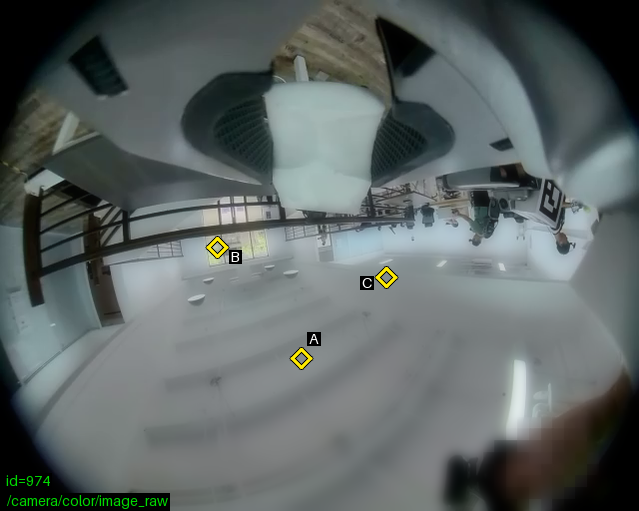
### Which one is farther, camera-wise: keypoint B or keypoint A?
Keypoint B

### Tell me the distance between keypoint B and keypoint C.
751 centimeters

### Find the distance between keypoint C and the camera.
392 centimeters

